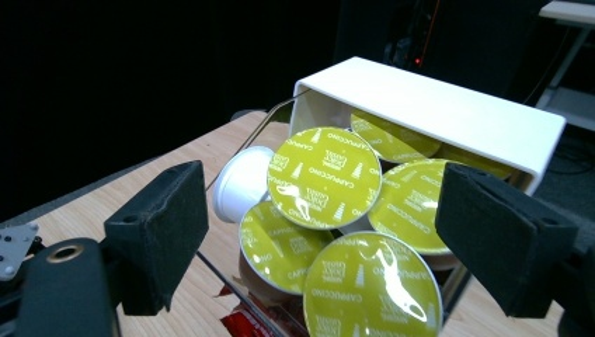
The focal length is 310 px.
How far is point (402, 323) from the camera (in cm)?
10.7
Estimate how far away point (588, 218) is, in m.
1.273
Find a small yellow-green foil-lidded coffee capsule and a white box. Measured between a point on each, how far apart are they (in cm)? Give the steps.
Small yellow-green foil-lidded coffee capsule: pixel (324, 173), depth ≈ 14.3 cm
White box: pixel (497, 128), depth ≈ 15.1 cm
Difference in the image plane ≈ 9.0 cm
Depth difference = 15.1 − 14.3 = 0.8 cm
Straight-line distance = √(difference in the image plane² + depth difference²) = √(9.0² + 0.8²) = 9.0 cm
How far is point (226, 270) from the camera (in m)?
0.149
